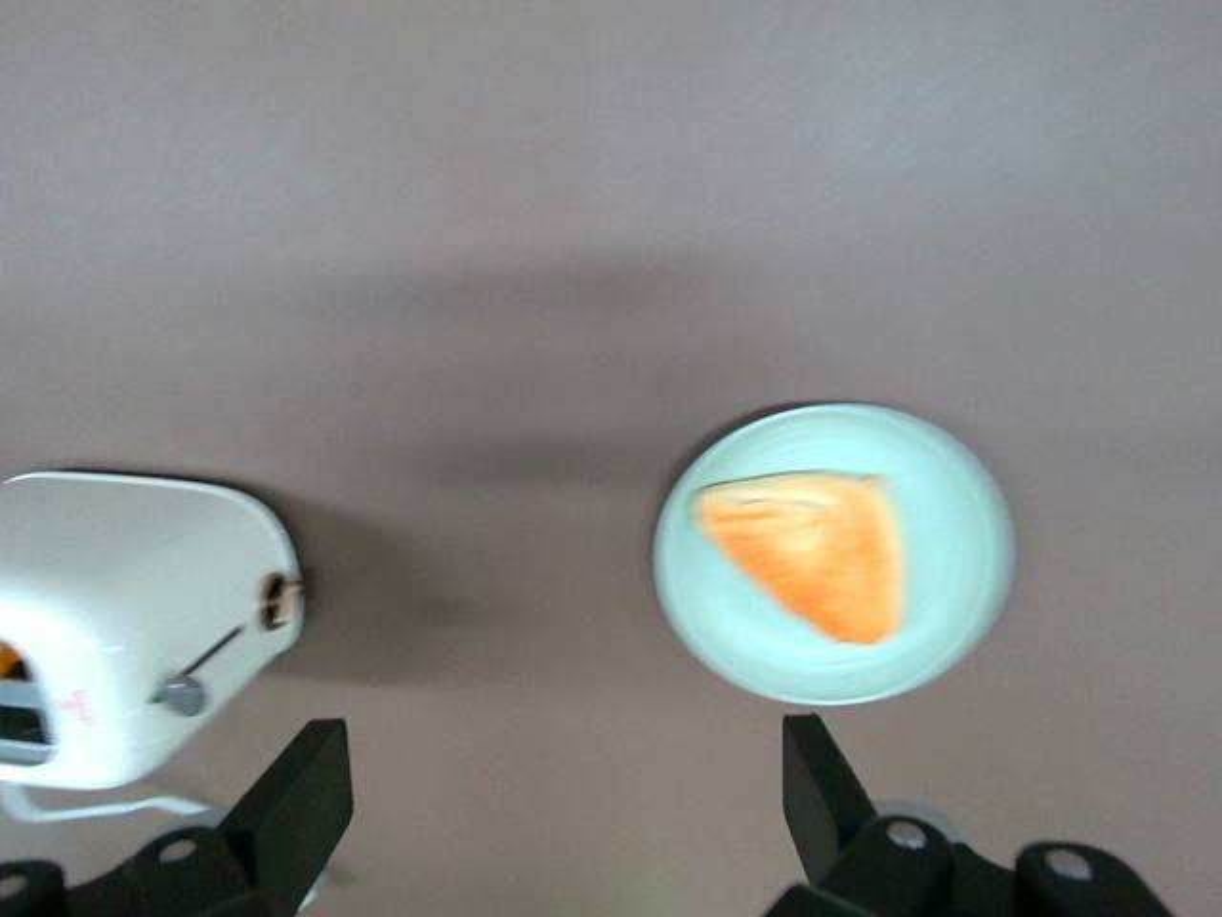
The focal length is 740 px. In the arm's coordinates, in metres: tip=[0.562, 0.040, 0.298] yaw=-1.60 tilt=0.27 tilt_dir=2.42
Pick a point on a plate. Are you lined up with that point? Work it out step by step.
Plate: at (957, 530)
Where the gripper would land: (695, 378)
Error right in the image ≈ 0.158 m
Error up in the image ≈ -0.087 m
Image right, in the arm's axes = (cos(yaw), sin(yaw)) = (cos(-1.60), sin(-1.60)) = (-0.029, -1.000)
Image up, in the arm's axes = (-sin(yaw), cos(yaw)) = (1.000, -0.029)
Move = error right × image right + error up × image up = 0.158 × (-0.029, -1.000) + (-0.087) × (1.000, -0.029) = (-0.092, -0.155) m
New position = tip + move = (0.562, 0.040) + (-0.092, -0.155) = (0.470, -0.115) m
Distance to move = √((-0.092)² + (-0.155)²) = 0.180 m
Lined up (within 0.02 m)? 0.180 ≥ 0.02, so no
